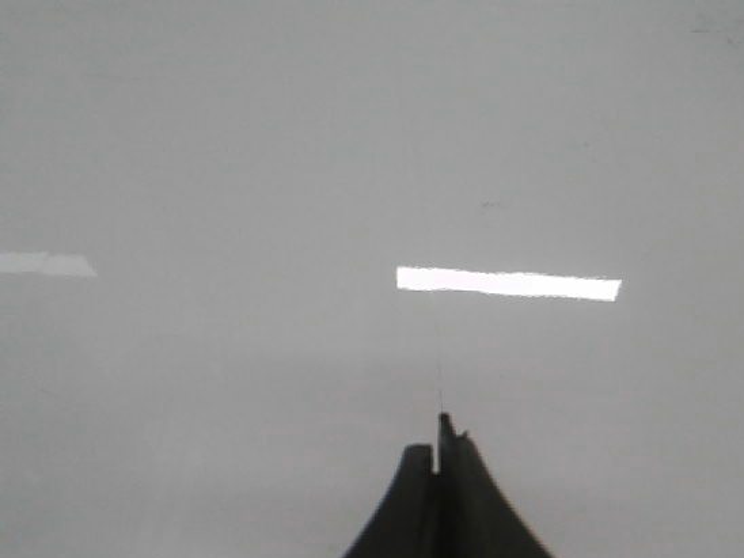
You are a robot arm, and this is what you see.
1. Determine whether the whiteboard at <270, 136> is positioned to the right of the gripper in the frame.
Nope
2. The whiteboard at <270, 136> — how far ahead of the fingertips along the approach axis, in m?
Still 0.235 m.
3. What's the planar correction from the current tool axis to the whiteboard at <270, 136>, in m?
It's 0.082 m to the left and 0.036 m up.
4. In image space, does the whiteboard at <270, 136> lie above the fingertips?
Yep.
